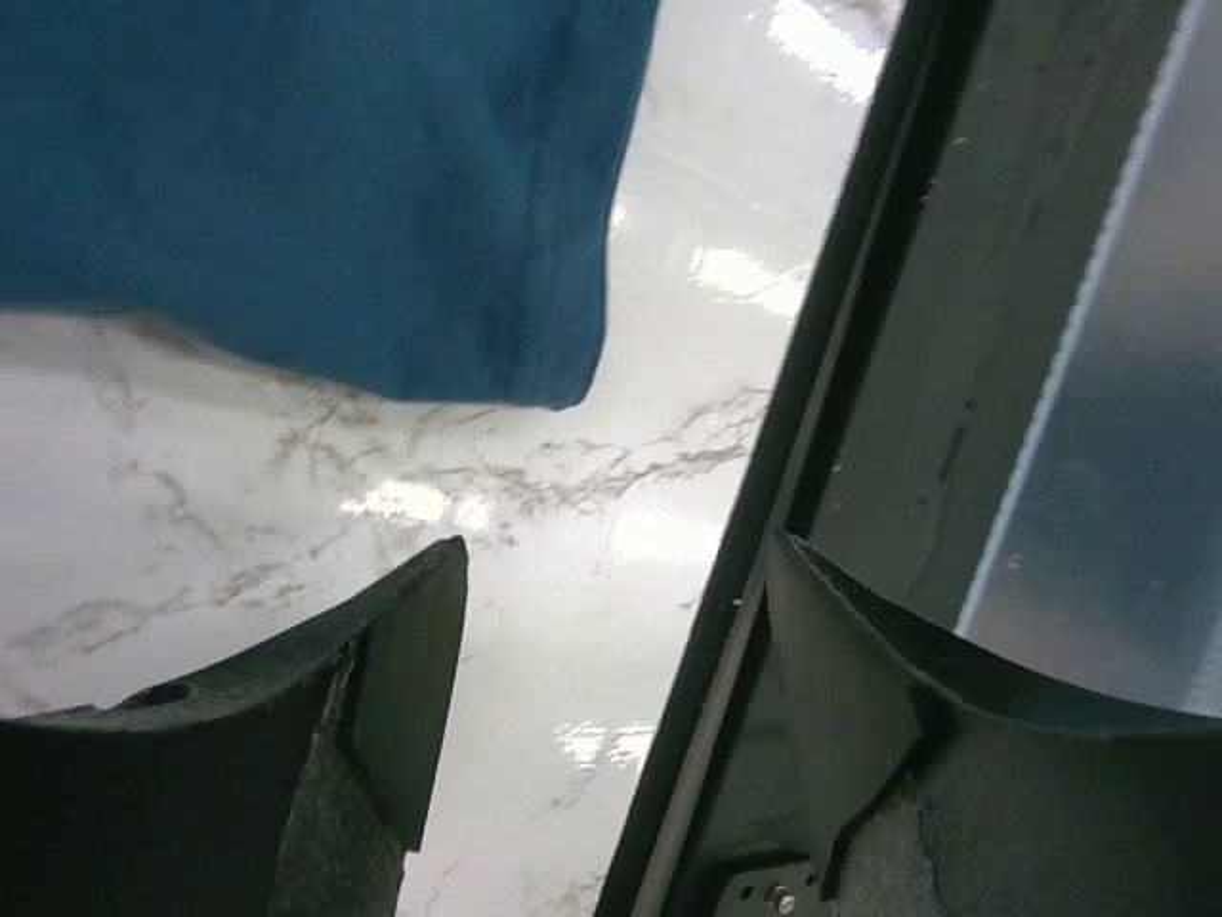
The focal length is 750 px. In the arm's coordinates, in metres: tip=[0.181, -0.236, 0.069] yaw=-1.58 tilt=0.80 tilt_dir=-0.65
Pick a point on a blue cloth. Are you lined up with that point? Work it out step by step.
Blue cloth: pixel (354, 191)
Where the gripper would land, going straight down: (493, 480)
Error right in the image ≈ -0.033 m
Error up in the image ≈ 0.071 m
Image right, in the arm's axes = (cos(yaw), sin(yaw)) = (cos(-1.58), sin(-1.58)) = (-0.009, -1.000)
Image up, in the arm's axes = (-sin(yaw), cos(yaw)) = (1.000, -0.009)
Move = error right × image right + error up × image up = -0.033 × (-0.009, -1.000) + 0.071 × (1.000, -0.009) = (0.071, 0.032) m
New position = tip + move = (0.181, -0.236) + (0.071, 0.032) = (0.252, -0.204) m
Length of the move = √(0.071² + 0.032²) = 0.078 m
Lined up (within 0.02 m)? 0.078 ≥ 0.02, so no
